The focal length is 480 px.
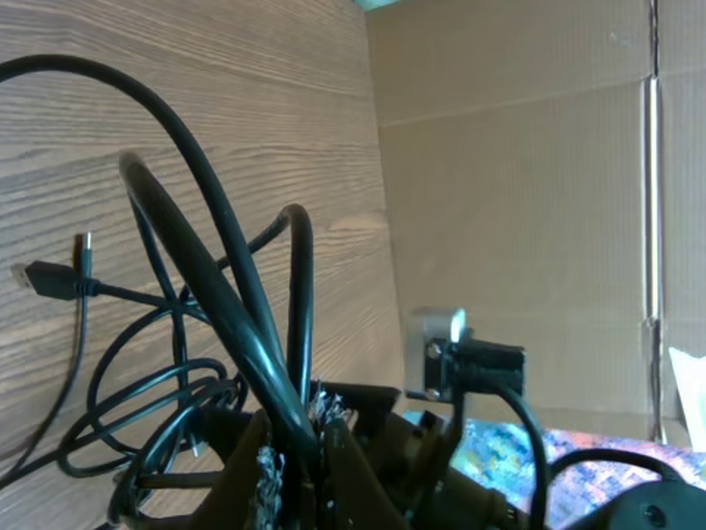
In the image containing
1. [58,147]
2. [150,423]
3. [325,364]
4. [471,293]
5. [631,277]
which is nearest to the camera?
[58,147]

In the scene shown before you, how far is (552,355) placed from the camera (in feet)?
2.951

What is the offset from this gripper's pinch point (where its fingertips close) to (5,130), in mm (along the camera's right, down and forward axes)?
(-228, -126, 209)

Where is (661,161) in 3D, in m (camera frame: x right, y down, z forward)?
(0.469, -0.159, 0.772)

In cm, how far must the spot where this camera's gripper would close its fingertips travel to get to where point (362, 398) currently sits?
18.9

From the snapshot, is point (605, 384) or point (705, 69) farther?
point (605, 384)

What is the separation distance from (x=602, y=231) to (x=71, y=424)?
806 millimetres

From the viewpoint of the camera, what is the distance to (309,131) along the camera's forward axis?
691 millimetres

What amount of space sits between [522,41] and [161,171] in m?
0.657

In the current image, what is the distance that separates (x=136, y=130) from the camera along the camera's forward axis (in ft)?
1.331

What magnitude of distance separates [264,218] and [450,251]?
46.1cm

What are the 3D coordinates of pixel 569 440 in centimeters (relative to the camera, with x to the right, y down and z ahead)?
(39.8, 32.5, 91.8)

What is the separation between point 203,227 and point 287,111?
0.239 meters

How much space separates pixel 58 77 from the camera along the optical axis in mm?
339

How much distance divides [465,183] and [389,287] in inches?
9.60

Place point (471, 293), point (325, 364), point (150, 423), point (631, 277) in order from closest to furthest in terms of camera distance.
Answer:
point (150, 423) → point (325, 364) → point (631, 277) → point (471, 293)

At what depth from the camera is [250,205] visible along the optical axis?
21.84 inches

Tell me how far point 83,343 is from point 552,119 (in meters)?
0.772

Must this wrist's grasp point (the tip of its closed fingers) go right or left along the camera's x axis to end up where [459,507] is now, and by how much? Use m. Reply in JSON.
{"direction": "right", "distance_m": 0.058}

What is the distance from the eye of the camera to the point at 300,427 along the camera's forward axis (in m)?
0.083

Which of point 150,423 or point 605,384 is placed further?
point 605,384

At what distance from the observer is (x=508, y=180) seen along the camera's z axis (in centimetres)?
86.6

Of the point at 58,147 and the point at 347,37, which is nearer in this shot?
the point at 58,147

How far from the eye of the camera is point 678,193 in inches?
30.37

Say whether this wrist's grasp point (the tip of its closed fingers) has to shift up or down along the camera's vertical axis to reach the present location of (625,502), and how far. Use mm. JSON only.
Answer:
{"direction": "down", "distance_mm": 46}

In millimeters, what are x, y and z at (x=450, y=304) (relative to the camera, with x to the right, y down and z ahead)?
(188, 76, 955)

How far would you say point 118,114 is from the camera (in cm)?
38.8
